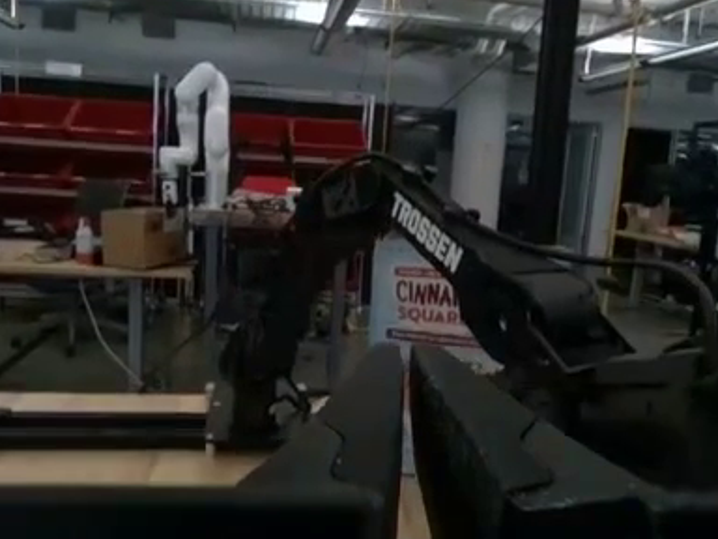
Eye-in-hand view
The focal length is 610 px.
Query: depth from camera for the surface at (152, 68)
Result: 478.0 cm
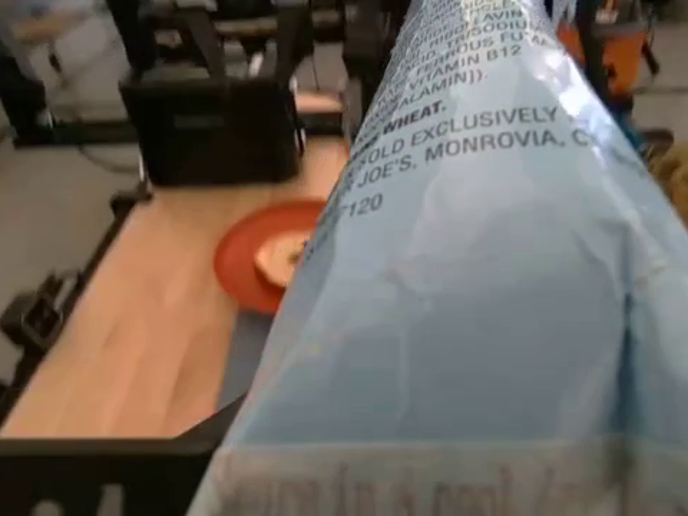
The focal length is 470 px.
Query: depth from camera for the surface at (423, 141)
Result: 7.3 cm
